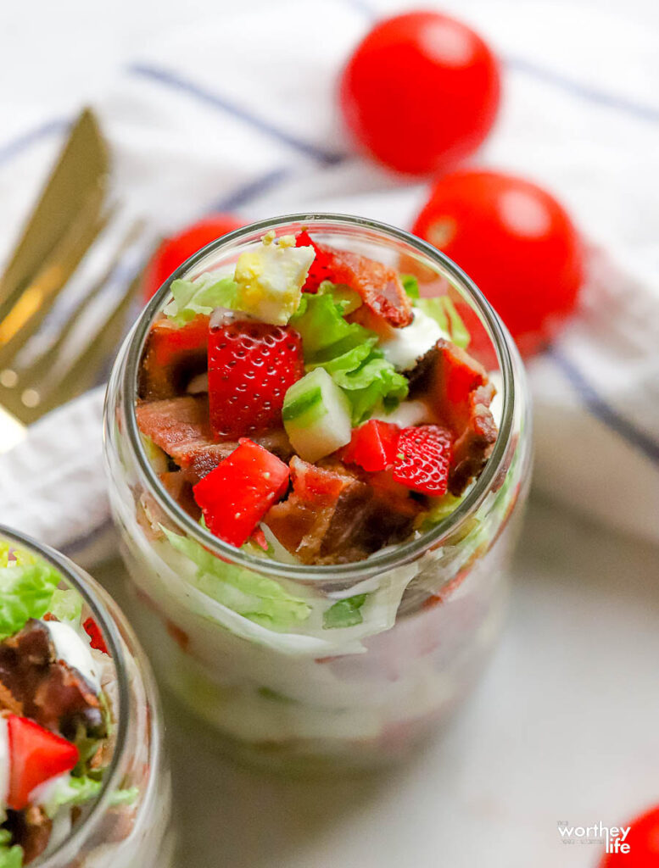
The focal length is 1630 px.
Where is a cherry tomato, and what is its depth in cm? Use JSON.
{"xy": [509, 248], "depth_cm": 34.6}
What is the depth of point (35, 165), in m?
0.373
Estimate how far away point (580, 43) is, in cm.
38.2
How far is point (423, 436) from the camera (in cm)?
27.3
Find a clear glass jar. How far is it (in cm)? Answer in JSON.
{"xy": [400, 583], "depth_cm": 26.5}
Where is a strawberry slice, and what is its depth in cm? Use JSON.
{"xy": [250, 375], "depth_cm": 27.0}
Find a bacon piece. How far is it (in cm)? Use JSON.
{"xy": [196, 435], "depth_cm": 27.5}
